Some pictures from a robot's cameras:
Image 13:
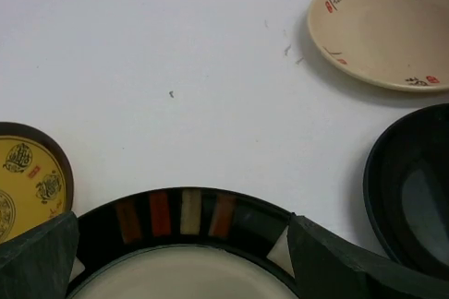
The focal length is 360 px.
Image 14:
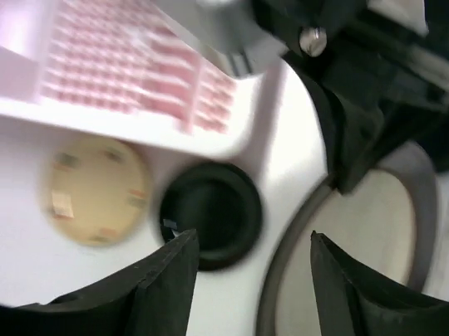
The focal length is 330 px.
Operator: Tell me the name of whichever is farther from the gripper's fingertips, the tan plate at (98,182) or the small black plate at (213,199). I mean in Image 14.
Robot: tan plate
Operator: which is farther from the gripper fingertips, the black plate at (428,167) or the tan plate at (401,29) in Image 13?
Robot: tan plate
